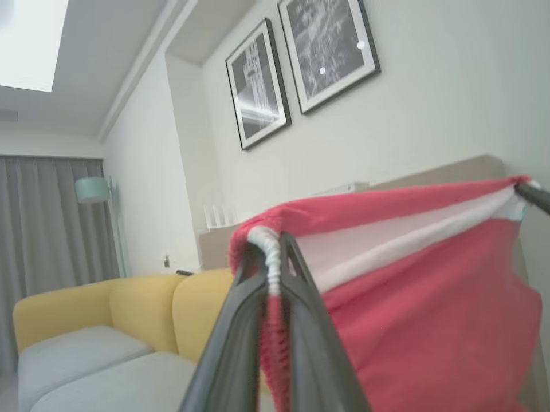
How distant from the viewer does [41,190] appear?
287.5 centimetres

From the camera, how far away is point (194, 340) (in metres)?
1.204

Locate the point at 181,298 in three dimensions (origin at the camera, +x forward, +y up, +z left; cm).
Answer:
(132.2, -44.7, 45.1)

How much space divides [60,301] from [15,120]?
1.912 meters

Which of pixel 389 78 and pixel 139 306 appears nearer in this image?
pixel 389 78

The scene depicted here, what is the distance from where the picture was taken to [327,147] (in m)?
1.396

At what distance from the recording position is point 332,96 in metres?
1.339

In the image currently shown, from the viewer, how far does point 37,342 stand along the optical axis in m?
1.961

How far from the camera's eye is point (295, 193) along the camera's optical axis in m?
1.501

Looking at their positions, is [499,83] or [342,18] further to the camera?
[342,18]

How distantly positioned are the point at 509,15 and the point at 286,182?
110.1cm

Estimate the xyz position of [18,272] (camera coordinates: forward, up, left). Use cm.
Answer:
(256.5, -64.5, 249.3)

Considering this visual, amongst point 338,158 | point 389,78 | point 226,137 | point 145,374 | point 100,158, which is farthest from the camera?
point 100,158

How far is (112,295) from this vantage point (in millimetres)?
2174

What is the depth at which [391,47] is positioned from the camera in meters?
1.175

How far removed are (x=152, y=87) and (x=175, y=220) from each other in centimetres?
107.0

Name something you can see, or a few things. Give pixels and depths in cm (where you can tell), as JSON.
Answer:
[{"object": "garment", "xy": [420, 309]}, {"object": "yellow sofa", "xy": [105, 304], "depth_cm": 224.2}]

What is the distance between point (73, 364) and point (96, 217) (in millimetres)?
2256
